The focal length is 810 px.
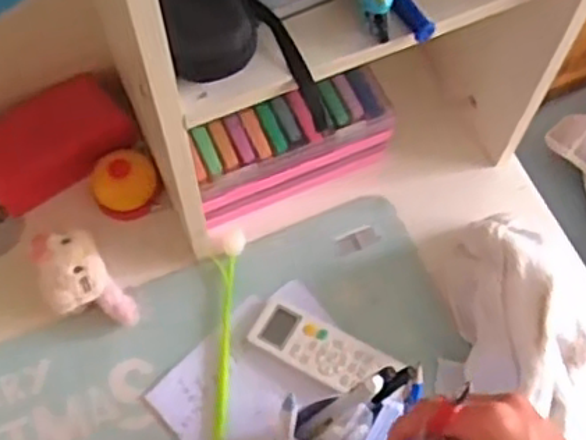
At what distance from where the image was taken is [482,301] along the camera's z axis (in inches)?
25.88

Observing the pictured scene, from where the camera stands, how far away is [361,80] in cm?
72.3

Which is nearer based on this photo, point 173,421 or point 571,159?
point 173,421

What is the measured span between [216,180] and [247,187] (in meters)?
0.028

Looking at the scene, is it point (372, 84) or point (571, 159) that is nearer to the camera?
point (372, 84)

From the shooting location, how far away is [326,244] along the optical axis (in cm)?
73.3

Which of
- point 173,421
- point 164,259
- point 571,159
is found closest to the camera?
point 173,421

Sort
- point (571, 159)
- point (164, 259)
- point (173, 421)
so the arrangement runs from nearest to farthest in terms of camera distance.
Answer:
point (173, 421), point (164, 259), point (571, 159)

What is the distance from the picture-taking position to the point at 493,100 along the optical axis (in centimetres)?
76.4

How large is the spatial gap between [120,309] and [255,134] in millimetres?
189

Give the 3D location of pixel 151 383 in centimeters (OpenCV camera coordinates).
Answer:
(-12.0, 13.8, 68.2)

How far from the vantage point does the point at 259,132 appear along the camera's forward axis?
0.703 metres

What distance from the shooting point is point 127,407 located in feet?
2.210

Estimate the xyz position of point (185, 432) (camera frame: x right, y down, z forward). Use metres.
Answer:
(-0.088, 0.174, 0.661)

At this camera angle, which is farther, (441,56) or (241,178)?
(441,56)

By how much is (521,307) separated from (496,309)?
2.2 cm

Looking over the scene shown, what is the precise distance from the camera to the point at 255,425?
0.667 m

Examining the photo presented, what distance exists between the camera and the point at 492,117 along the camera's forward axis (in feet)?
2.526

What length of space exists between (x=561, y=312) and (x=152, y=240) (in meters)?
0.365

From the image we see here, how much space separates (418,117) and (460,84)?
0.205ft

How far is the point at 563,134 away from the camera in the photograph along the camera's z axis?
0.979 metres

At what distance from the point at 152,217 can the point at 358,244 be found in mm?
193

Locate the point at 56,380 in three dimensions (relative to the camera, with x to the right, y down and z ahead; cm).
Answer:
(-19.9, 13.5, 67.6)
